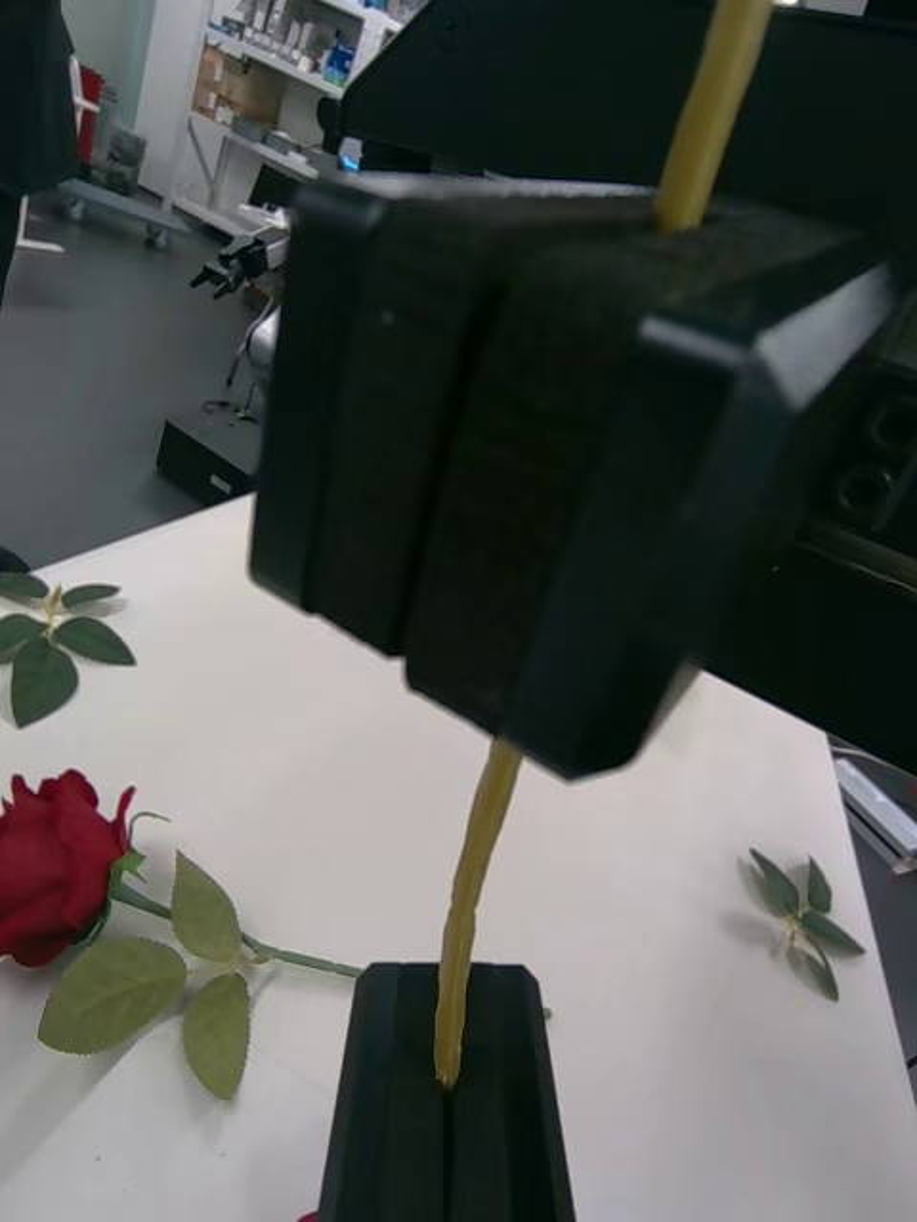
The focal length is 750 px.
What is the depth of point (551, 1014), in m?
0.428
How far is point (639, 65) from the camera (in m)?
0.082
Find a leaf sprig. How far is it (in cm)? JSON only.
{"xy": [810, 936], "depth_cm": 58.0}
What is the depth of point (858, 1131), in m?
0.446
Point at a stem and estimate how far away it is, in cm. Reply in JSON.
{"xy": [123, 892], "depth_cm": 36.0}
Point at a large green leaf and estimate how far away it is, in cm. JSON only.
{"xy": [109, 990], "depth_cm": 31.8}
